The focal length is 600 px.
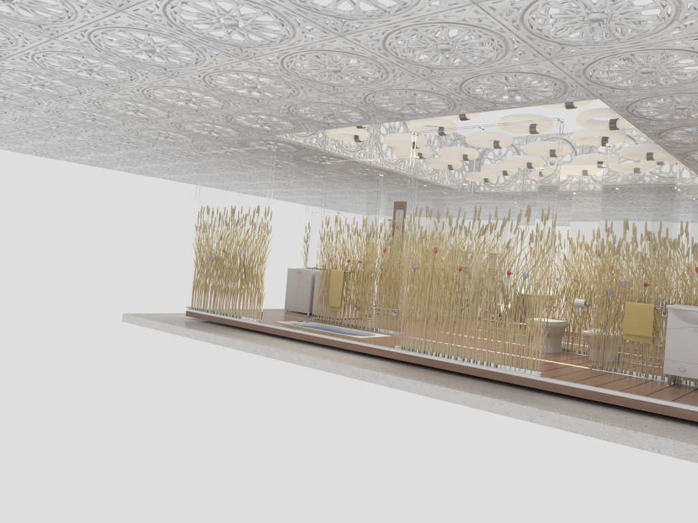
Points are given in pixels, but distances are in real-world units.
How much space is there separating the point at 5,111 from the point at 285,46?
231 inches

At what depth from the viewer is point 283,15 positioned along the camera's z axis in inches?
179

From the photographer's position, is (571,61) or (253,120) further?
(253,120)

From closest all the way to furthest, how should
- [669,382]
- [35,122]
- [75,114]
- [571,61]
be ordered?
[571,61] < [669,382] < [75,114] < [35,122]

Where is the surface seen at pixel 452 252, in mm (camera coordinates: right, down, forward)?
(1163, -103, 6763)

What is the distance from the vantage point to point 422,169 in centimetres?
710

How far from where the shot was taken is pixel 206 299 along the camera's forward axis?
31.7ft

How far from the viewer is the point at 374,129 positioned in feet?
36.1

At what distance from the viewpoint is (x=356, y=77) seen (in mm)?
5920

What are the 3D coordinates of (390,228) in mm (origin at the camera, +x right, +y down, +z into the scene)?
(608, -488, 8919)

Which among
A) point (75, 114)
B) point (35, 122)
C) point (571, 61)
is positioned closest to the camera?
point (571, 61)

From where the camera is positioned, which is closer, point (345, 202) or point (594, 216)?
point (594, 216)

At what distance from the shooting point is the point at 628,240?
22.1 ft

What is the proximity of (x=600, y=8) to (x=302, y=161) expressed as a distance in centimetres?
765

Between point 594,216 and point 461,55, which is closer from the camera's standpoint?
point 461,55

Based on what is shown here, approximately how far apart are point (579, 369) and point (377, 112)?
3.77 meters

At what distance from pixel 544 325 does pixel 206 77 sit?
432cm

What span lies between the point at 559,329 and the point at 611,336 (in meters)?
1.42

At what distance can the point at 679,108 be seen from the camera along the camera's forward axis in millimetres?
6034

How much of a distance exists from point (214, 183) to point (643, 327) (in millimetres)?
6526

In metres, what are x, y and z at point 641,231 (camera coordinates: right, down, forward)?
(3.22, -0.33, 6.66)

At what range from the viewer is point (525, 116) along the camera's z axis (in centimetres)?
783

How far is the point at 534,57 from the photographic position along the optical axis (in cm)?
498
